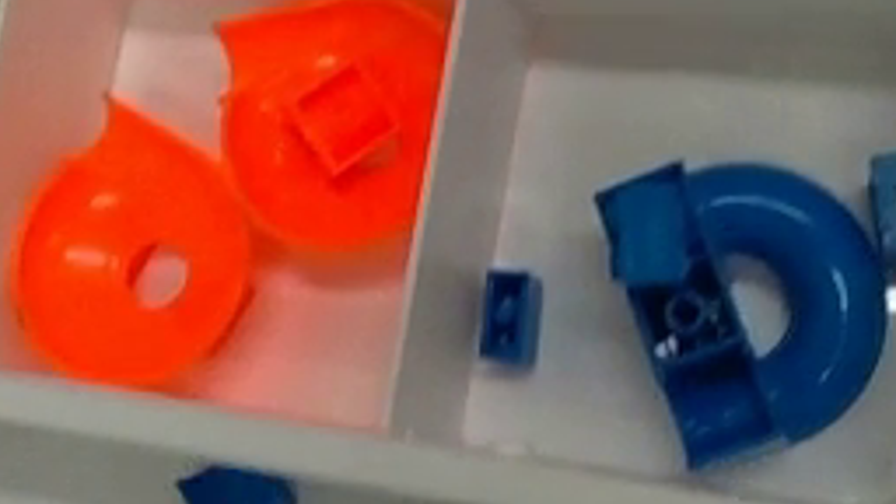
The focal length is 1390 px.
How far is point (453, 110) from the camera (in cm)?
22.1
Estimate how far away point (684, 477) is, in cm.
24.1
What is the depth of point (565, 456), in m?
0.25
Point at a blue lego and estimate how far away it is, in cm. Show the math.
Pixel: (512, 292)
Edge pixels: (506, 361), (515, 271)
Size in the image = sqrt((515 - 506)**2 + (361 - 271)**2) = 90 px
Physical size ~ 1.6 cm
Distance from the camera = focal length * physical size / size in the image = 1390 * 1.6 / 90 = 24.7 cm
